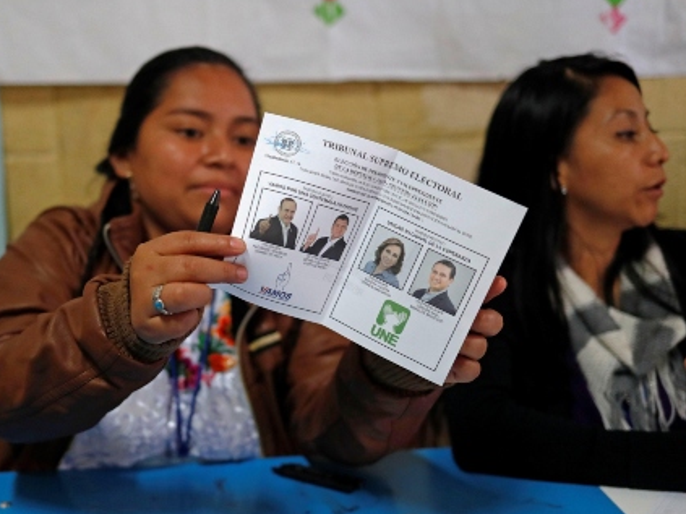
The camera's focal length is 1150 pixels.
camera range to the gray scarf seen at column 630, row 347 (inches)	70
